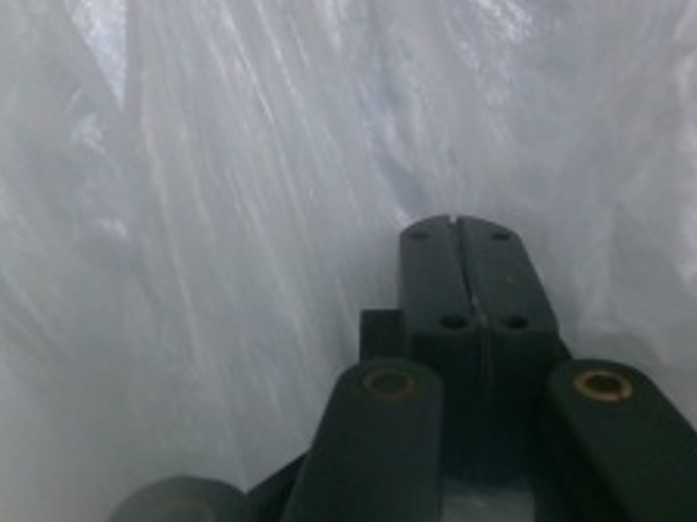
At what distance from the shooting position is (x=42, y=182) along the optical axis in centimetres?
12.1

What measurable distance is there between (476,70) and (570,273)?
0.042 metres

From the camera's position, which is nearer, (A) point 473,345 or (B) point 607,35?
(A) point 473,345

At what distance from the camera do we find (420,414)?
0.066 m

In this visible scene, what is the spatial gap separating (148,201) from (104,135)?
1.4cm

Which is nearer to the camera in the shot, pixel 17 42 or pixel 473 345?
pixel 473 345

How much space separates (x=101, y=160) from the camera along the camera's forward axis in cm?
12.2

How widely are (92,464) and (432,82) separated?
0.093m

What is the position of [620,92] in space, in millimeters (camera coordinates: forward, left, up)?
(122, -51, 32)

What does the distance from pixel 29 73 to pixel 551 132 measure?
9.4 centimetres

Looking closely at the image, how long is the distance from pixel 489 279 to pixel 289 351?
0.054m

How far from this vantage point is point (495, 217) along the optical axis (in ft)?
0.416

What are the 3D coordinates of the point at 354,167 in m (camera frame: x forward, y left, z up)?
(0.124, -0.001, 0.017)

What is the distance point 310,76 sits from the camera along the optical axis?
0.398 ft

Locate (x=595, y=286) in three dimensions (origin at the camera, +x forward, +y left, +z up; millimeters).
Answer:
(128, -47, -5)

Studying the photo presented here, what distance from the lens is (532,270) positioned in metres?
0.091

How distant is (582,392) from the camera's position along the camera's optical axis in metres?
0.069

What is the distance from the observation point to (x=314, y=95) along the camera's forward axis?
0.400ft

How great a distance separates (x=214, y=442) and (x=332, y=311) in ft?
0.109

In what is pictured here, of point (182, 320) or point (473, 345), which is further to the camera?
point (182, 320)

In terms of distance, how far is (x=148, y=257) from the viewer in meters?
0.128
